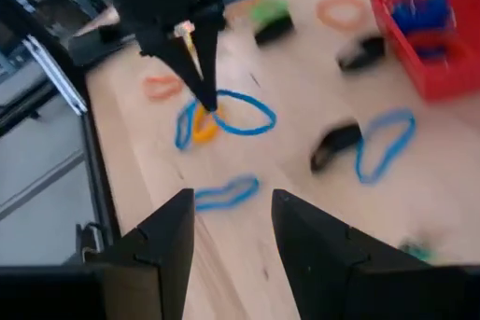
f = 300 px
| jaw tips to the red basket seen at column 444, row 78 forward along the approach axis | 14.3 cm |
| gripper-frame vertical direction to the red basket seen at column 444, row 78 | up |
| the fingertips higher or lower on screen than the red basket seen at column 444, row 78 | lower |
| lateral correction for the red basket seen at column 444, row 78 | right |
